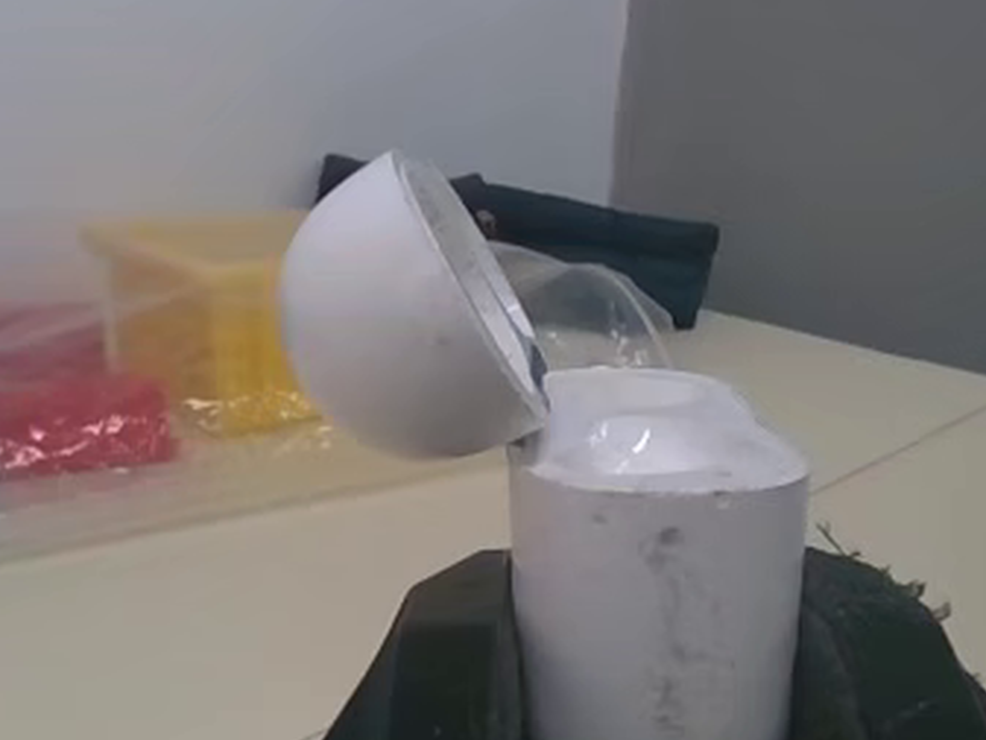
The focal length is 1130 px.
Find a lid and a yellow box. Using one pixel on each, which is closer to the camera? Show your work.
Lid: at (411, 340), depth ≈ 7.3 cm
Yellow box: at (235, 370), depth ≈ 47.3 cm
Depths: 7.3 < 47.3
Answer: lid
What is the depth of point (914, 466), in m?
0.525
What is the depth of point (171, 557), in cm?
36.6
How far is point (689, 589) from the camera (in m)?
0.072
